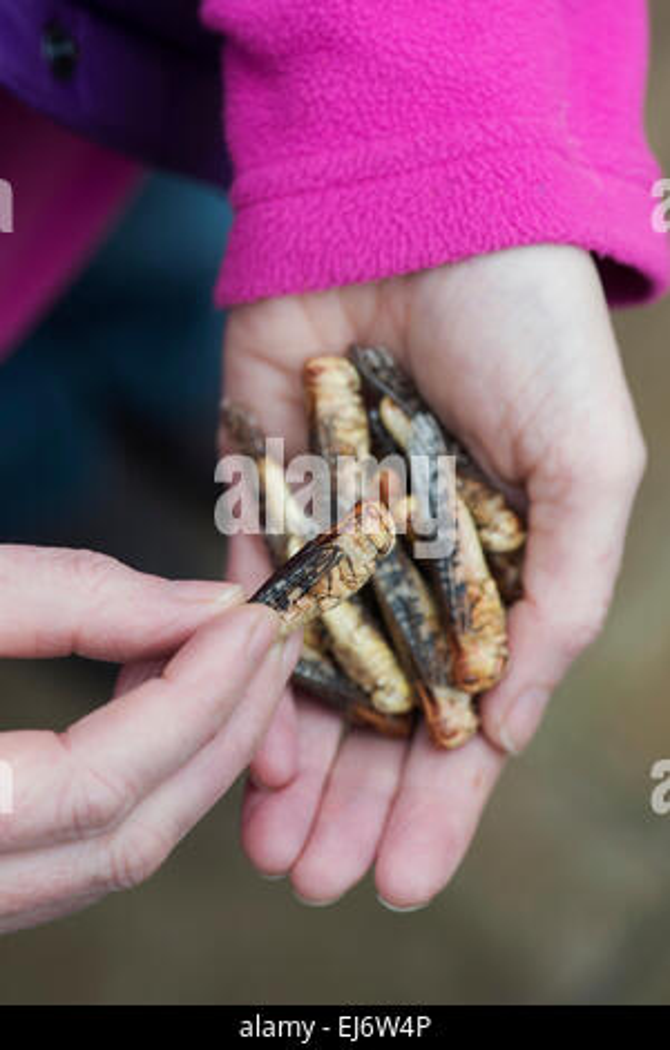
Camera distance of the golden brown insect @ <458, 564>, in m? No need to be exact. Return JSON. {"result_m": 0.34}
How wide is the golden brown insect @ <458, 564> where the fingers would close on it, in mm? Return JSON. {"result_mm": 12}
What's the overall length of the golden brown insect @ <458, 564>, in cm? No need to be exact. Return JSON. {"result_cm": 7}
